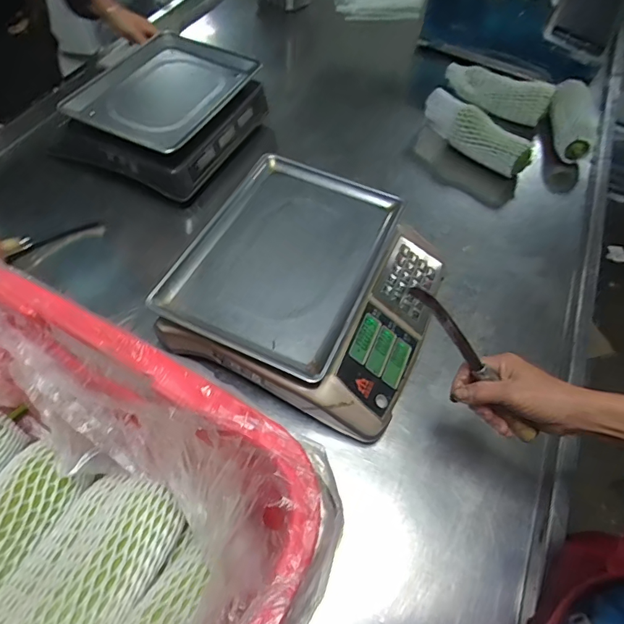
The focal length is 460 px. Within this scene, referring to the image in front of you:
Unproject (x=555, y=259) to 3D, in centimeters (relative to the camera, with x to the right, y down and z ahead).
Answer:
(43.7, -9.4, 82.2)

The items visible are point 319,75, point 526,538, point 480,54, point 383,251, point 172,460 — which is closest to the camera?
point 172,460

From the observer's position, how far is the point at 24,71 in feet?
2.905

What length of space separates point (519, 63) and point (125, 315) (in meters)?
1.066

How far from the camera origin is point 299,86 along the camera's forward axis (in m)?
1.341

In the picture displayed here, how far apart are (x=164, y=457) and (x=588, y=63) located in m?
1.212

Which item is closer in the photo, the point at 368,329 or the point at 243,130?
the point at 368,329

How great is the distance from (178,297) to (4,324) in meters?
0.225

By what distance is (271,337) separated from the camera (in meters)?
0.568

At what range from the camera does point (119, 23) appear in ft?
3.032

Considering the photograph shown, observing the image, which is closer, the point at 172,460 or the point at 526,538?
the point at 172,460

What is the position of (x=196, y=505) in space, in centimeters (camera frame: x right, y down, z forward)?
(-10.0, 16.7, 39.4)

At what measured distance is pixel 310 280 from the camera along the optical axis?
0.625 meters

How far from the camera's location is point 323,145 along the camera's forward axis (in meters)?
1.068

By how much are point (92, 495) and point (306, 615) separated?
278 mm

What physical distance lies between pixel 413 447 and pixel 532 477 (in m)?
0.153

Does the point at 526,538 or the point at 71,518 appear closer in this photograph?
the point at 71,518

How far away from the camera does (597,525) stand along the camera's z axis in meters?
1.303

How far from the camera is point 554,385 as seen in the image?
449 millimetres

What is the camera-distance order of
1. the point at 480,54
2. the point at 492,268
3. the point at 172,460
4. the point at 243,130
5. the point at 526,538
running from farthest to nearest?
the point at 480,54 > the point at 243,130 > the point at 492,268 > the point at 526,538 > the point at 172,460

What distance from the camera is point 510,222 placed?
847 mm

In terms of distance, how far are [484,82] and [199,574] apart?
1069 millimetres

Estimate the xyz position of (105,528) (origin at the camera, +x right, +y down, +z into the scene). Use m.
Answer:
(-0.174, 0.183, 0.387)
